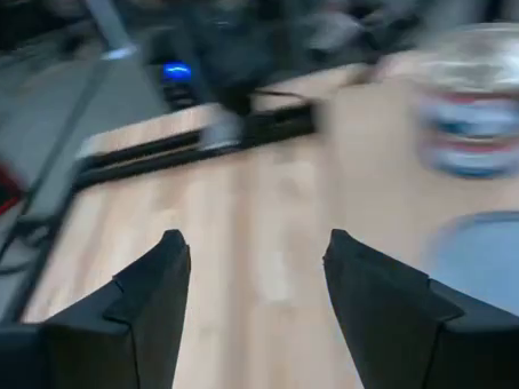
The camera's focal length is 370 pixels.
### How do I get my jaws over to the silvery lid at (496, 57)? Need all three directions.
Roughly 161 millimeters right, 53 millimeters up and 147 millimeters forward.

